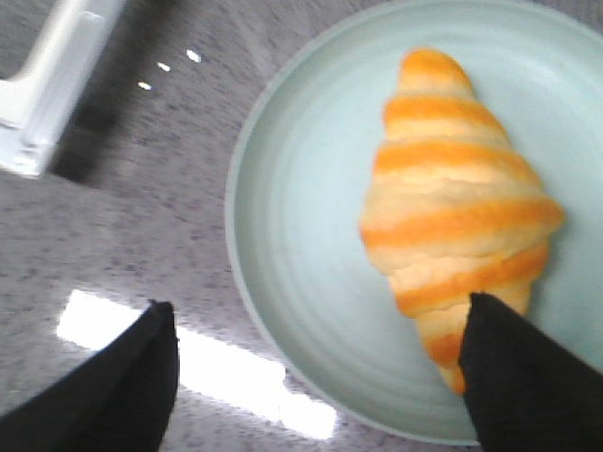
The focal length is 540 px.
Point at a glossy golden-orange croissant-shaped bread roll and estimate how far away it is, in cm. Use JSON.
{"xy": [459, 220], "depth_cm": 21.7}
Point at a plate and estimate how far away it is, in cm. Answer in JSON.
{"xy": [580, 109], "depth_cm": 25.9}
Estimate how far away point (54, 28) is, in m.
0.276
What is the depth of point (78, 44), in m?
0.270
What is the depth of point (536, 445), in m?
0.082
